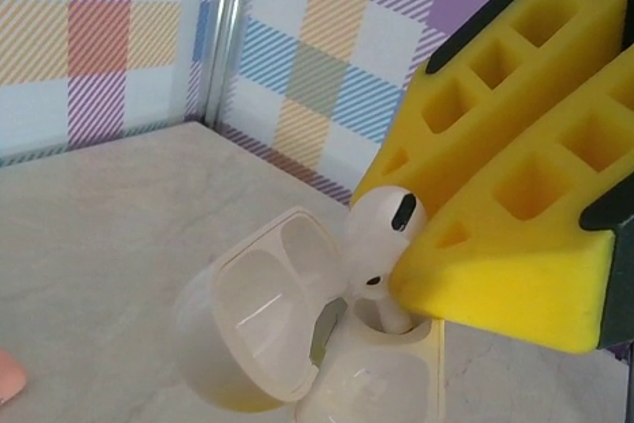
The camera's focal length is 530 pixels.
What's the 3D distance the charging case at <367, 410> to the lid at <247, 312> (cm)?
2.1 cm
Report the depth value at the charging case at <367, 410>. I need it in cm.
7.1 cm
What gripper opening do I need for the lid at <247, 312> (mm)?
21 mm
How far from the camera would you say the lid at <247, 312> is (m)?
0.075 m
